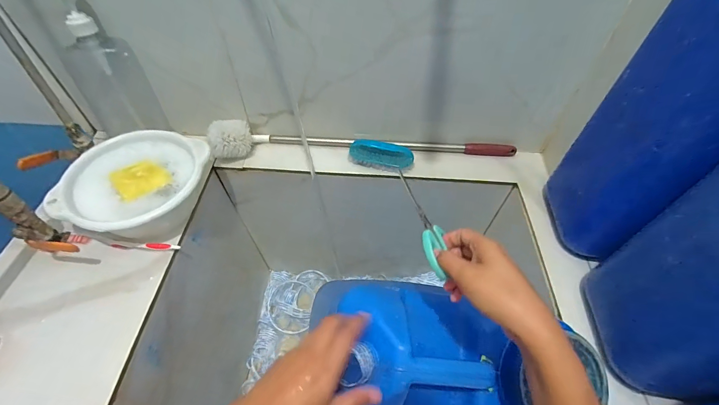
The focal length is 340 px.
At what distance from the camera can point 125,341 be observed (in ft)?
1.486

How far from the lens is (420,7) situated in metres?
0.506

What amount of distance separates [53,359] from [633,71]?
2.709ft

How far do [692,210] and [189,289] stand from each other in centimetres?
67.9

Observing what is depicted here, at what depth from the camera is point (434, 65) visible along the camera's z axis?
55.9 cm

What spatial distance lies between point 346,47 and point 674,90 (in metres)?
0.430

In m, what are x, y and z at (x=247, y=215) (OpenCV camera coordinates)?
(-0.257, 0.029, 0.780)

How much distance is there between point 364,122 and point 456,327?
0.407 m

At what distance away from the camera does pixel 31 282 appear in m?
0.508

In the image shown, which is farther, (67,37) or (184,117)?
(184,117)

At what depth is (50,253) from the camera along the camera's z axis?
0.537 meters

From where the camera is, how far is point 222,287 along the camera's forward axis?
2.268ft

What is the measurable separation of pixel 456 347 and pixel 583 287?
229 mm

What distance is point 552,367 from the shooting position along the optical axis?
26.1 cm

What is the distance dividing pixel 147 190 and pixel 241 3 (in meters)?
0.327

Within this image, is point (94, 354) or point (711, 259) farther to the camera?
point (94, 354)

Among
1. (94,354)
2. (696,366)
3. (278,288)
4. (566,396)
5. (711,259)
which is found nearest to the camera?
(566,396)

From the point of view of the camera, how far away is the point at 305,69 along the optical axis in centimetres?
59.4

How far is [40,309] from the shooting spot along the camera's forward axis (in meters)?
0.483

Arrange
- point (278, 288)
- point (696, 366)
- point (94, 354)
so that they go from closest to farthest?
point (696, 366) → point (94, 354) → point (278, 288)

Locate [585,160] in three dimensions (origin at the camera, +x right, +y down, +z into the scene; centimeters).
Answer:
(33.1, -6.1, 49.6)

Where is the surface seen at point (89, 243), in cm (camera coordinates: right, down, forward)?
(-43.5, 6.5, 54.6)

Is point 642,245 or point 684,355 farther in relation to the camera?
point 642,245
